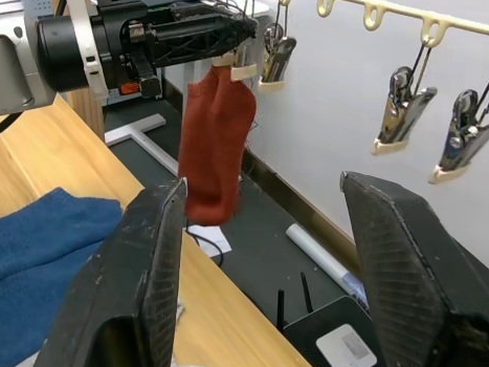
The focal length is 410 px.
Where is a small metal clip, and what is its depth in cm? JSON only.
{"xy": [466, 137], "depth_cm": 19.7}
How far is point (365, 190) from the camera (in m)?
0.090
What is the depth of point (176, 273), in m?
0.085
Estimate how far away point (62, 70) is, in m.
0.262
